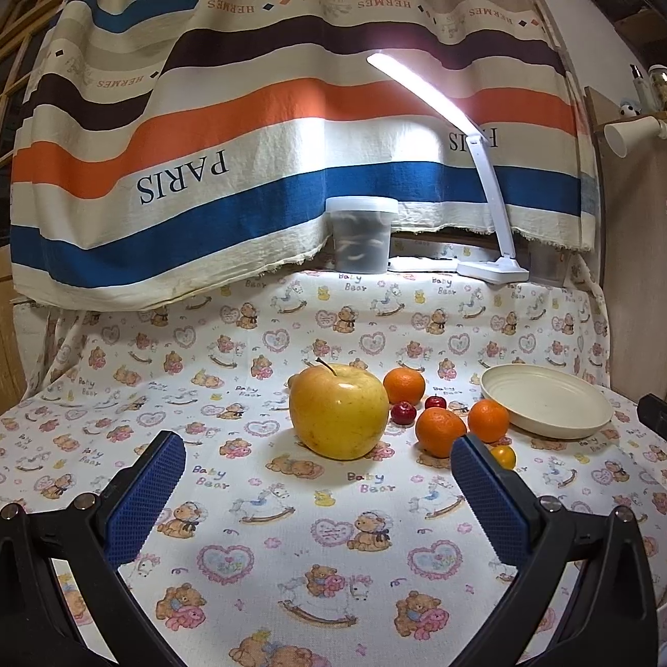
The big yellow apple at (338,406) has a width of 83 millimeters.
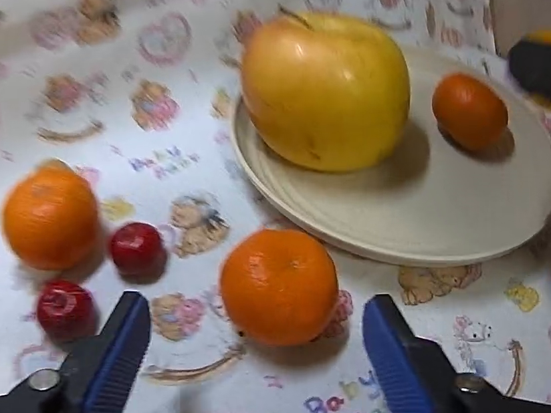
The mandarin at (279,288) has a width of 43 millimeters.
